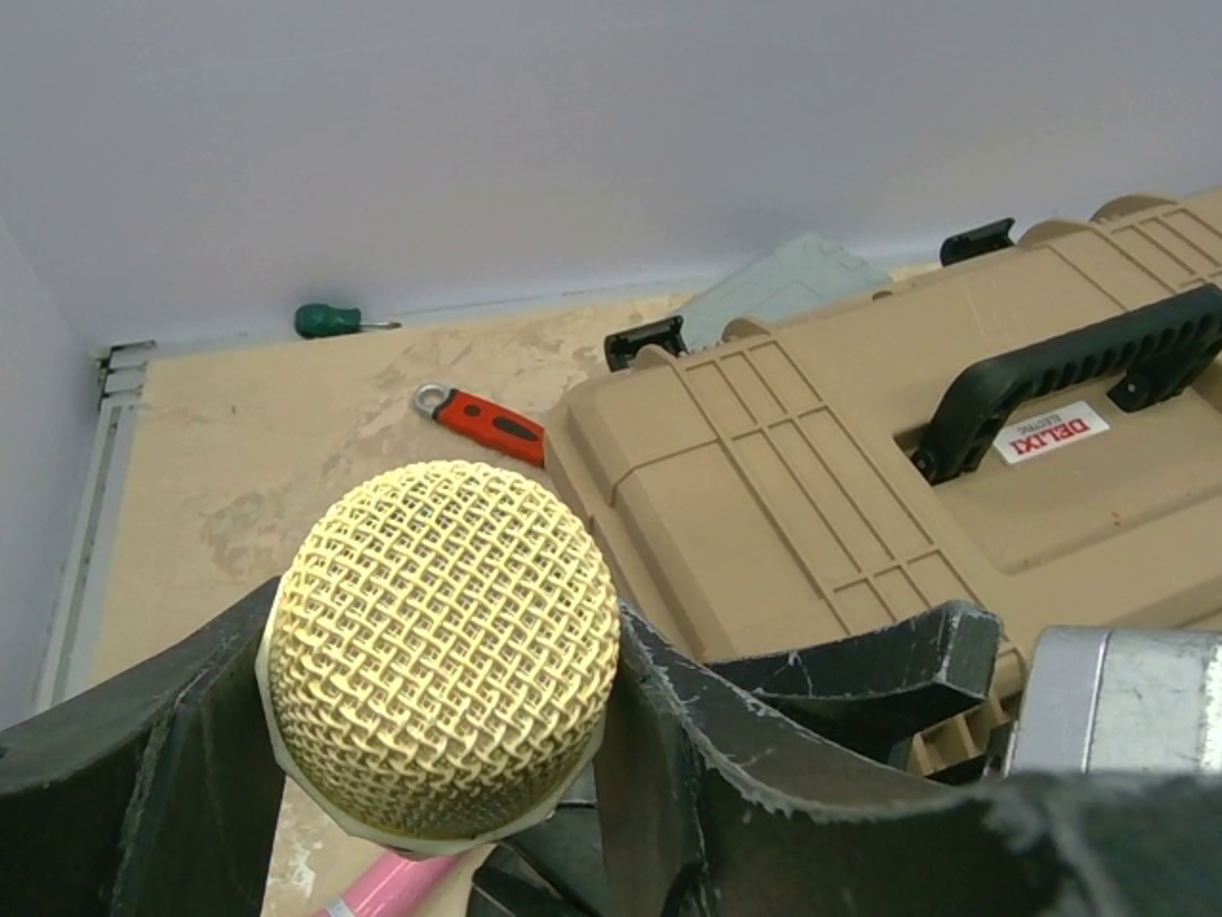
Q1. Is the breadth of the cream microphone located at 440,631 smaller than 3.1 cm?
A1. No.

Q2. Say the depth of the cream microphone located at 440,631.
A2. 107 mm.

